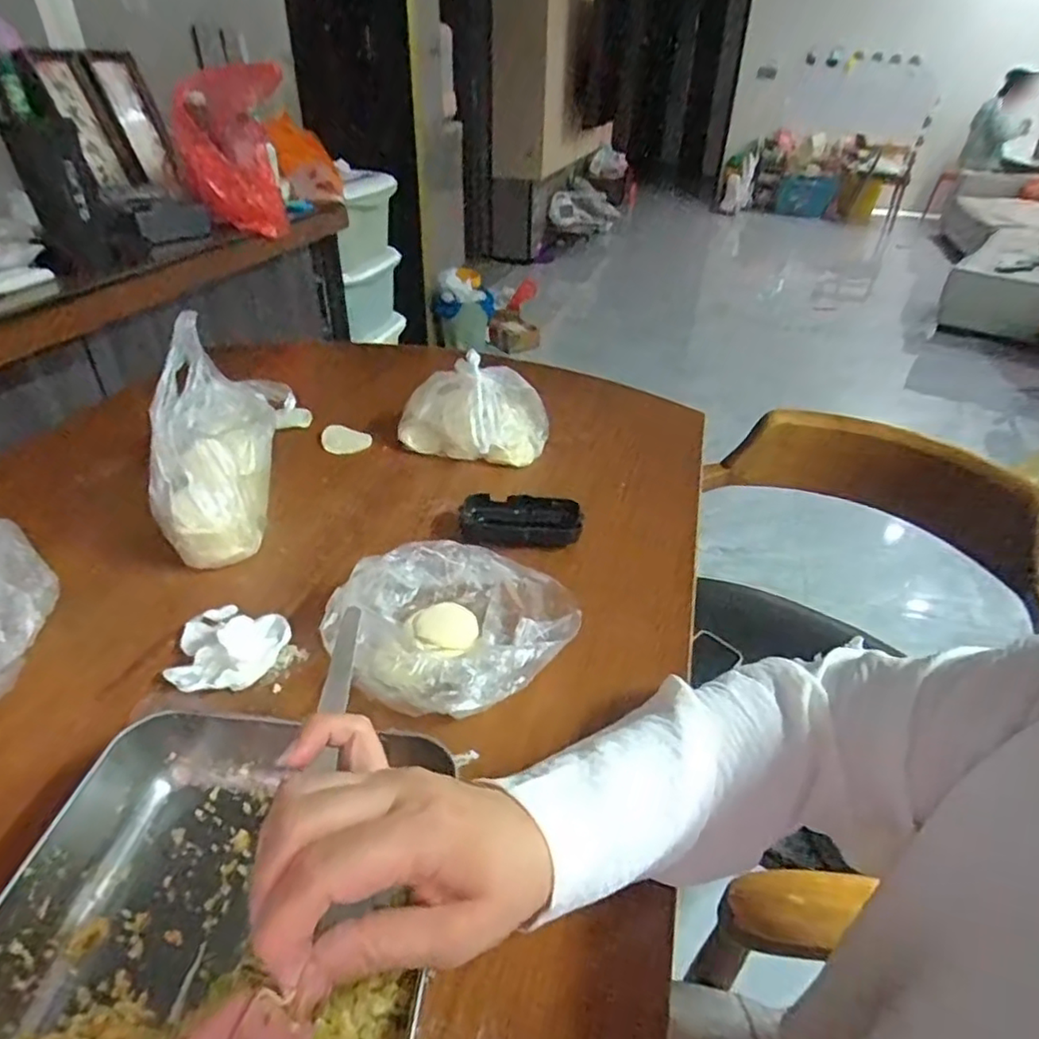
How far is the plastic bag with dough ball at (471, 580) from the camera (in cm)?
47.4
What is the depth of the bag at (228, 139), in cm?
110.2
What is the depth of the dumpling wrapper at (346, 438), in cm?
72.4
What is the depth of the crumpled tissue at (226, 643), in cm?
45.4
